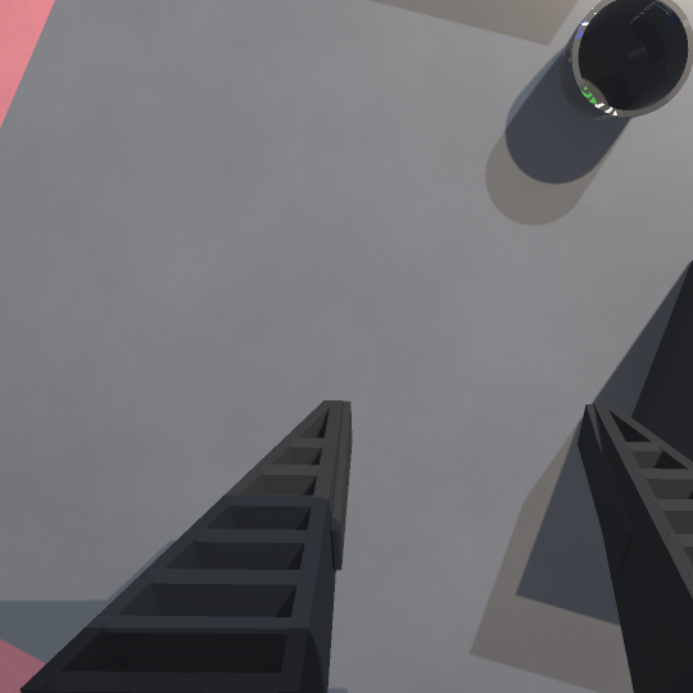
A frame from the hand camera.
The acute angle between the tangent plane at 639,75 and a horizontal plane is 0 degrees.
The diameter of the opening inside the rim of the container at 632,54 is 2.8 cm.
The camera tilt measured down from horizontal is 74 degrees.
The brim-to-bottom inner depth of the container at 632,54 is 3.3 cm.
